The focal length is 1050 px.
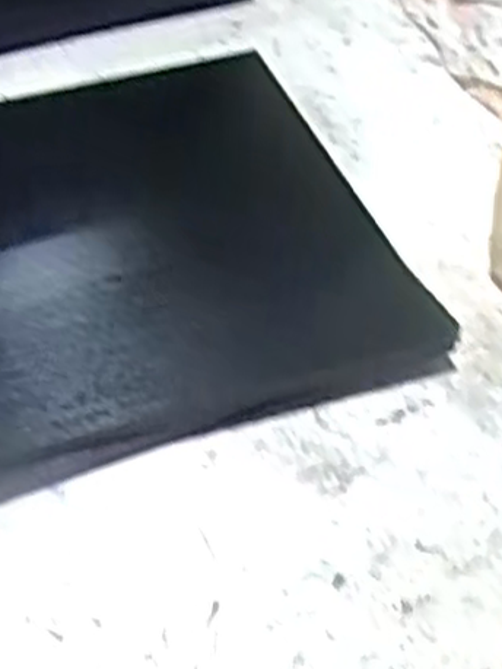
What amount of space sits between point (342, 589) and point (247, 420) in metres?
0.130

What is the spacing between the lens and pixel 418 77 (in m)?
0.988

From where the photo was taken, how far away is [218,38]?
1.047 m

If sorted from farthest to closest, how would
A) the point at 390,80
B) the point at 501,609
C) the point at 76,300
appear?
the point at 390,80
the point at 76,300
the point at 501,609

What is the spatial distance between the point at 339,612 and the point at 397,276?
11.09 inches

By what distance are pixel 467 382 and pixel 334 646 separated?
21.1cm

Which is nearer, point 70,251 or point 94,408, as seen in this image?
point 94,408

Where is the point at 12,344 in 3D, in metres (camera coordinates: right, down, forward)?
(-0.151, 0.007, 0.660)

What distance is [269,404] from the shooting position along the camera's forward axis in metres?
0.643

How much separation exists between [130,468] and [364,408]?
0.148m

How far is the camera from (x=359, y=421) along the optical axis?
25.25 inches

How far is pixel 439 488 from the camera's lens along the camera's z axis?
0.597m

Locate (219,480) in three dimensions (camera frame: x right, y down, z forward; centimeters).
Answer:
(-1.8, 8.5, 60.6)

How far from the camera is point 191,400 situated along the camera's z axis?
0.637m

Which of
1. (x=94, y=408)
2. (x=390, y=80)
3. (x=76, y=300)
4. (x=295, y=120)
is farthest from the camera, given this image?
(x=390, y=80)

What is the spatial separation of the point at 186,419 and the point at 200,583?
0.116 m

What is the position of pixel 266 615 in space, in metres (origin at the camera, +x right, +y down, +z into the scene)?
(0.008, 0.144, 0.531)

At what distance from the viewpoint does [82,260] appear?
0.746m

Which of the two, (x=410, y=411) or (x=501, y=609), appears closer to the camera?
(x=501, y=609)

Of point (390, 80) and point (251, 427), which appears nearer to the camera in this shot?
point (251, 427)

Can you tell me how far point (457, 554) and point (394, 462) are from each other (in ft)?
0.246

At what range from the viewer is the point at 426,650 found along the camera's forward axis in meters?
0.516

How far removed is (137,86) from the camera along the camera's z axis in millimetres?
1023
